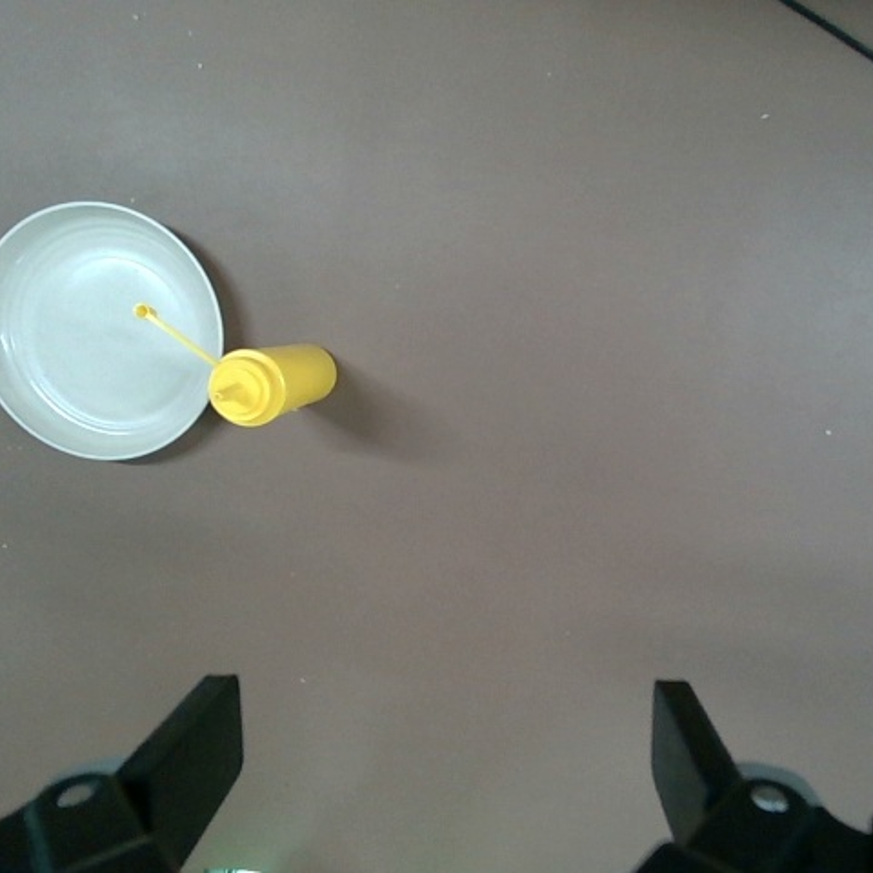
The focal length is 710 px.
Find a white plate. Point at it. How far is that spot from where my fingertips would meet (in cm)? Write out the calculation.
Where the fingertips would meet: pixel (452, 695), depth ≈ 16.4 cm
White plate: pixel (84, 373), depth ≈ 56.1 cm
Forward = object depth - fingertip depth = 56.1 - 16.4 = 39.7 cm
Right of the fingertips ≈ -32.2 cm
Down from the fingertips ≈ -11.2 cm
Straight-line distance = sqrt(forward^2 + right^2 + down^2) = sqrt(39.7^2 + (-32.2)^2 + (-11.2)^2) = 52.3 cm
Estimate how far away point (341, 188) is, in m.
0.540
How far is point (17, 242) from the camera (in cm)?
53.4
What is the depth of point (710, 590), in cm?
57.8
